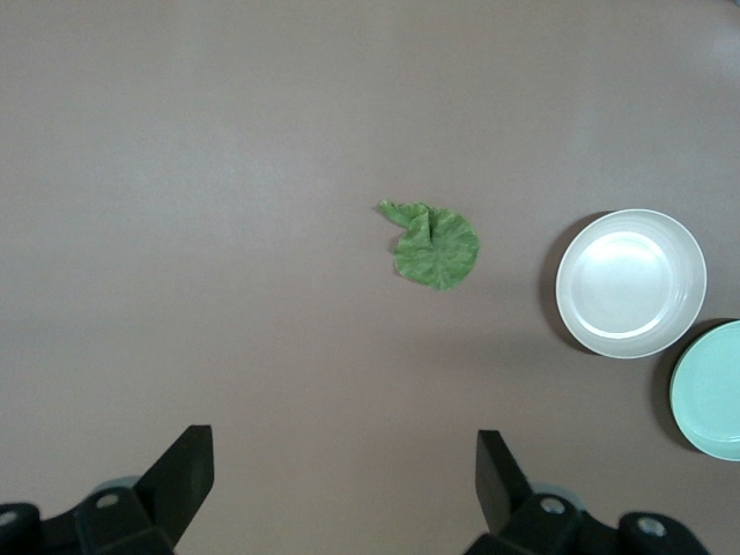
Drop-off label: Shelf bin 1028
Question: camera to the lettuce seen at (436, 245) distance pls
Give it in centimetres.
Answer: About 59.2 centimetres from the camera.

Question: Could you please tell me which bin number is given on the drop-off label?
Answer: The label gives bin number 1028.

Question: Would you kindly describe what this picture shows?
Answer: A green, leafy item lies on a plain greyish-beige surface with a white dish and a mint-coloured dish to its right, and two black gripper fingers reach in from the bottom.

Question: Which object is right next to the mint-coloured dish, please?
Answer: The white dish

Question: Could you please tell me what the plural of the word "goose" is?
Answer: The plural of "goose" is "geese".

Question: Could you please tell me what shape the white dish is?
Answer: Round

